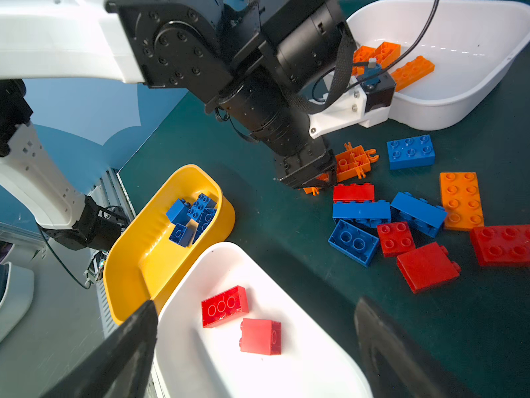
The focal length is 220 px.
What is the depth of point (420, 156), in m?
0.279
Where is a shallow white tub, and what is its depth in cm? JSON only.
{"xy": [202, 365], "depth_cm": 29.7}
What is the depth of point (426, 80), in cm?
34.2
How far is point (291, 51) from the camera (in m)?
0.177
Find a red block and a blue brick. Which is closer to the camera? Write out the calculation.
Red block: at (427, 268), depth ≈ 21.7 cm
Blue brick: at (412, 152), depth ≈ 28.6 cm
Depths: 21.7 < 28.6
Answer: red block
